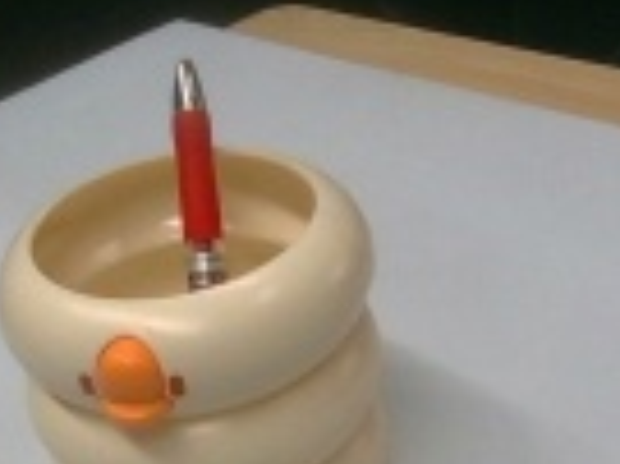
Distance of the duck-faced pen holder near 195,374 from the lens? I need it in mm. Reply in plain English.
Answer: Roughly 232 millimeters from the viewpoint.
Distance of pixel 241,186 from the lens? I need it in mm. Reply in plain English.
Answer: Roughly 302 millimeters from the viewpoint.
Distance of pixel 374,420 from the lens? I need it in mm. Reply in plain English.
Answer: Roughly 288 millimeters from the viewpoint.
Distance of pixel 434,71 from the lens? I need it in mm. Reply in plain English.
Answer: Roughly 624 millimeters from the viewpoint.
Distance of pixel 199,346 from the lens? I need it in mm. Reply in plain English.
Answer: Roughly 230 millimeters from the viewpoint.
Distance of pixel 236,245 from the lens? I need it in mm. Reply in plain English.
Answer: Roughly 308 millimeters from the viewpoint.
